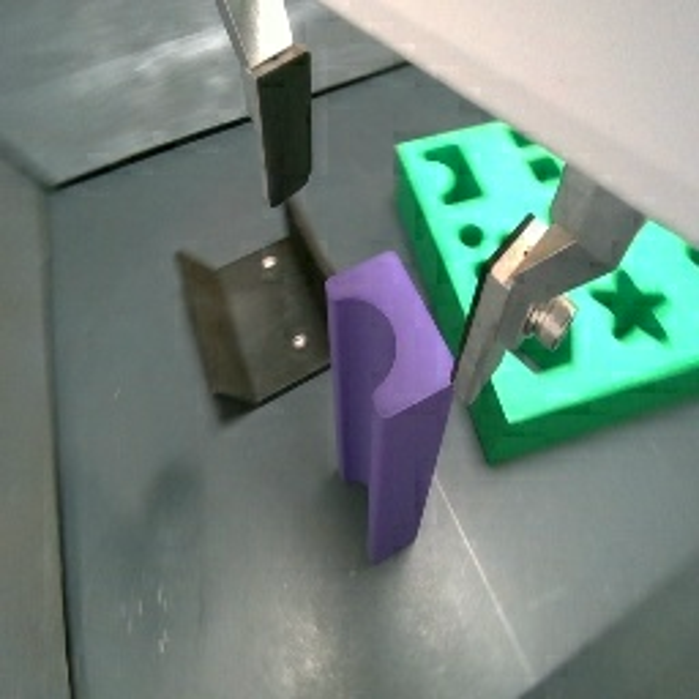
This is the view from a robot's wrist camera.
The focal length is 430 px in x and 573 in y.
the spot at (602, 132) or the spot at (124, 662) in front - the spot at (602, 132)
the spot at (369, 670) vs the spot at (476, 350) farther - the spot at (369, 670)
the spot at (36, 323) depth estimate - 36 cm
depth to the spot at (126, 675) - 26 cm
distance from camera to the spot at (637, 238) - 34 cm
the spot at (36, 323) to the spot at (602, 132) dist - 43 cm
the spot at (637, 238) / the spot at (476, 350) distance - 30 cm
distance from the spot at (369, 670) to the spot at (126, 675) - 15 cm
